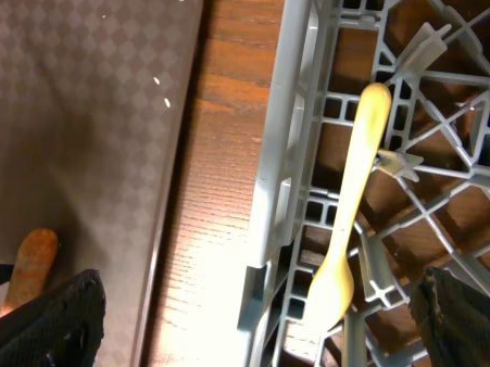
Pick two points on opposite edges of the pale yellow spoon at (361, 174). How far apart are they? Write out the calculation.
True span ≈ 15.1 cm
Endpoints: (320, 332), (385, 87)
Apparent span = √((385 − 320)² + (332 − 87)²) = 253 px
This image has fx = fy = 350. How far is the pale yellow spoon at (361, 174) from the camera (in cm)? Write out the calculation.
Distance = focal length × true span / apparent span = 350 × 15.1 / 253 = 20.9 cm
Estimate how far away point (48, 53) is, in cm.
28.5
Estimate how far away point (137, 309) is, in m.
0.283
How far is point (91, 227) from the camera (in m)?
0.287
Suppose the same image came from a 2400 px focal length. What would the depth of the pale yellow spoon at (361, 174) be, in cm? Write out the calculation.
Distance = focal length × true span / apparent span = 2400 × 15.1 / 253 = 143.2 cm
